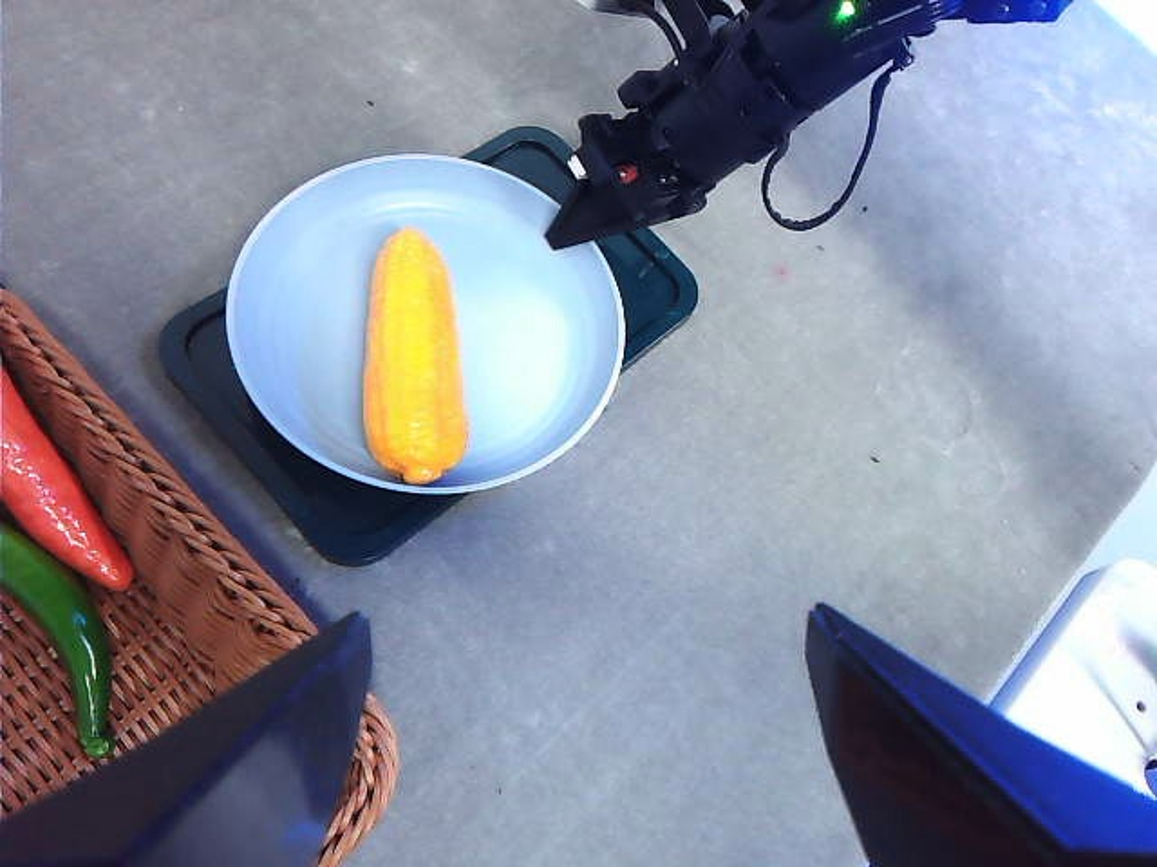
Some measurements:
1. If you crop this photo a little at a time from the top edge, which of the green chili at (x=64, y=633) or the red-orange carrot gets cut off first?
The red-orange carrot.
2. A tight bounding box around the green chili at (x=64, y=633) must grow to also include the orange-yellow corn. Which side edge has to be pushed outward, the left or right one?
Right.
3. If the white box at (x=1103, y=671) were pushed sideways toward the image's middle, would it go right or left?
Left.
